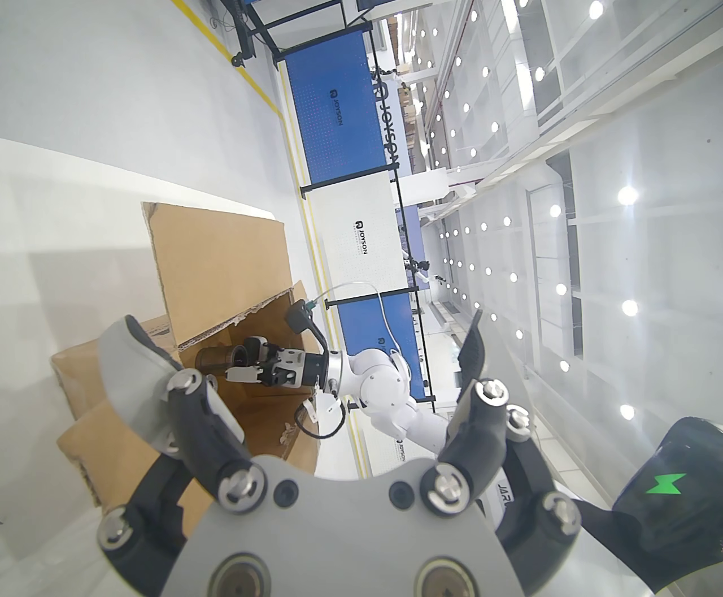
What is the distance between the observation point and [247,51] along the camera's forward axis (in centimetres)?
196.2

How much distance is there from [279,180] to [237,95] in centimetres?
76.3

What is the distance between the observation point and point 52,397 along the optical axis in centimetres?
24.6

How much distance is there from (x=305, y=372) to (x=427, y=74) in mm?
8254

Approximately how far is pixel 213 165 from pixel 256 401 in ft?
5.197

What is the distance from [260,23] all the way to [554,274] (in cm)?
570.8

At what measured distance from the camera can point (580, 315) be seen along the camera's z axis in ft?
14.992

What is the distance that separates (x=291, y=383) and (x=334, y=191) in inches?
121.02

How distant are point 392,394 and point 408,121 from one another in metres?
7.852

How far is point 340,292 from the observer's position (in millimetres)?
3414

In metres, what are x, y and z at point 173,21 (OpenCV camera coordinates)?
(-0.952, -1.562, 1.345)

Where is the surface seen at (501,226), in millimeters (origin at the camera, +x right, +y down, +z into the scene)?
(3615, -1782, 6142)

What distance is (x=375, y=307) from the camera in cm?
337.2

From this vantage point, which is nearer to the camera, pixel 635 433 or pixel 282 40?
pixel 282 40

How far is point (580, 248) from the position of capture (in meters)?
4.322

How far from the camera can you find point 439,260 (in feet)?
24.285

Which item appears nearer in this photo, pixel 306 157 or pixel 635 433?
pixel 306 157

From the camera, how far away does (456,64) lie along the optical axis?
5849mm

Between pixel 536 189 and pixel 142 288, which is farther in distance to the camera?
pixel 536 189

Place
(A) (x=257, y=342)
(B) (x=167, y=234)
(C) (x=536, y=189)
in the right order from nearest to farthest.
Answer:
(B) (x=167, y=234) → (A) (x=257, y=342) → (C) (x=536, y=189)

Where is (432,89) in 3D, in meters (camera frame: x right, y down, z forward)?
(2.181, -5.334, 6.488)

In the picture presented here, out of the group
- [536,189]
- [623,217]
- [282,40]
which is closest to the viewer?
[282,40]

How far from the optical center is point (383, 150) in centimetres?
295.0
